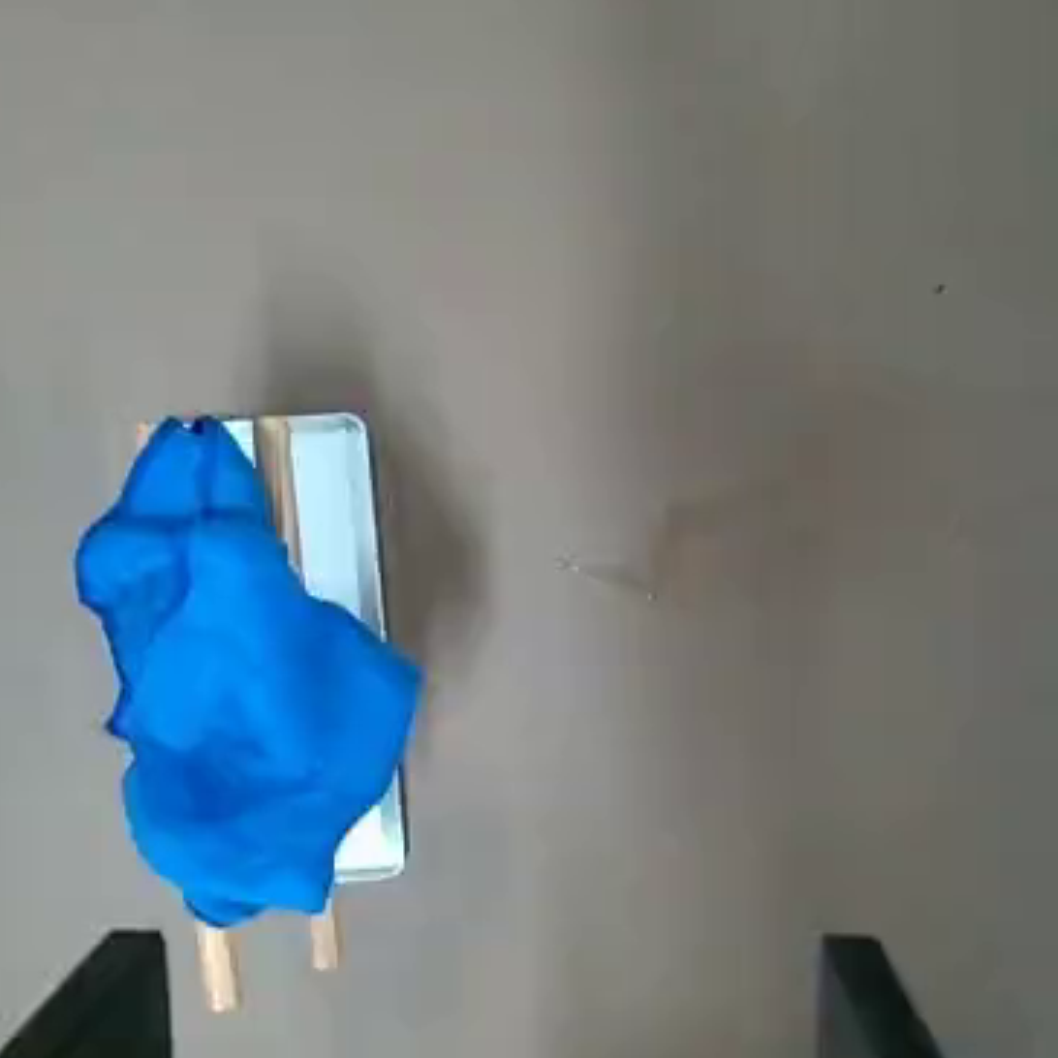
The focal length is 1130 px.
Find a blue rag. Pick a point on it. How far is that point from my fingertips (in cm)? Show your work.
Where the fingertips would meet: pixel (500, 954), depth ≈ 15.6 cm
Blue rag: pixel (260, 716), depth ≈ 42.1 cm
Forward = object depth − fingertip depth = 42.1 − 15.6 = 26.5 cm
Right of the fingertips ≈ -10.4 cm
Down from the fingertips ≈ -0.3 cm
Total distance = √(forward² + right² + down²) = √(26.5² + (-10.4)² + (-0.3)²) = 28.5 cm
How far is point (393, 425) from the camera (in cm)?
56.2
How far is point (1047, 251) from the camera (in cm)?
56.3
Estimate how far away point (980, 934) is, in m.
0.617
